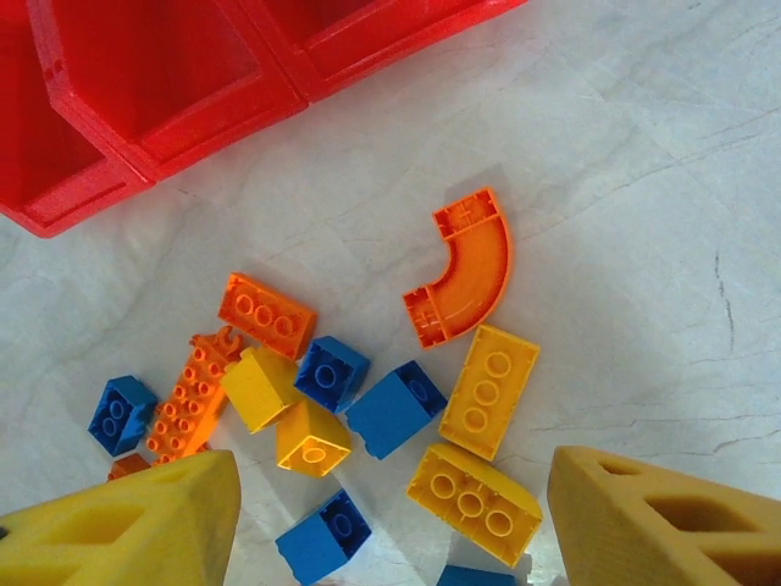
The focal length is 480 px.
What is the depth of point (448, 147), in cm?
25.8
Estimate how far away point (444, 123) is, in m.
0.258
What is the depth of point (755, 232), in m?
0.207
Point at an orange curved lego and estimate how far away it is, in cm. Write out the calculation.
Location: (448, 305)
Edge pixels: (433, 213), (481, 321)
Size in the image = √((481 − 433)² + (321 − 213)²) = 118 px
Actual size ≈ 6.0 cm
Depth = focal length × actual size ÷ size in the image = 480 × 6.0 ÷ 118 = 24.4 cm
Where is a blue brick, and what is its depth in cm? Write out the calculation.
Location: (126, 408)
Edge pixels: (105, 448), (139, 381)
Size in the image = √((139 − 105)² + (448 − 381)²) = 75 px
Actual size ≈ 5.6 cm
Depth = focal length × actual size ÷ size in the image = 480 × 5.6 ÷ 75 = 35.8 cm
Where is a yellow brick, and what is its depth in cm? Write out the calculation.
Location: (470, 495)
Edge pixels: (421, 462), (530, 536)
Size in the image = √((530 − 421)² + (536 − 462)²) = 132 px
Actual size ≈ 6.3 cm
Depth = focal length × actual size ÷ size in the image = 480 × 6.3 ÷ 132 = 22.9 cm
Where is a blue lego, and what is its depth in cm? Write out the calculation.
Location: (403, 403)
Edge pixels: (361, 436), (430, 381)
Size in the image = √((430 − 361)² + (436 − 381)²) = 88 px
Actual size ≈ 4.7 cm
Depth = focal length × actual size ÷ size in the image = 480 × 4.7 ÷ 88 = 25.6 cm
